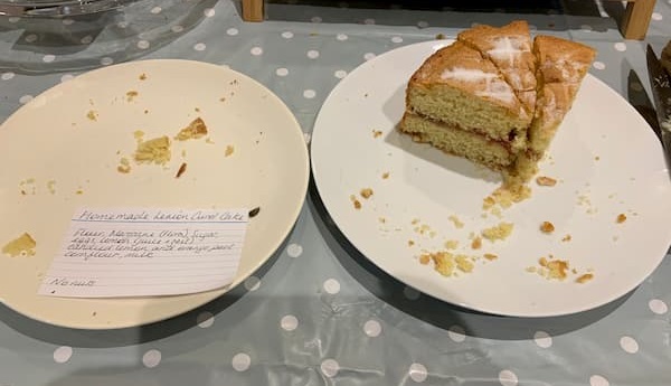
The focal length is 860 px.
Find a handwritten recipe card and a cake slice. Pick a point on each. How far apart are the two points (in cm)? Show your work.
Handwritten recipe card: at (145, 253), depth: about 57.0 cm
Cake slice: at (465, 107), depth: about 61.8 cm
Difference in the image plane: about 24.2 cm
Depth difference = 61.8 - 57.0 = 4.8 cm
Total distance = sqrt(difference in the image plane^2 + depth difference^2) = sqrt(24.2^2 + 4.8^2) = 24.7 cm
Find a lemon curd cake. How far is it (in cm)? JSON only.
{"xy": [495, 95], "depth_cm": 60.2}
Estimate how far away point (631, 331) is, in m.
0.56
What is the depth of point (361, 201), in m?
0.60
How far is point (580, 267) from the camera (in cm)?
56.7
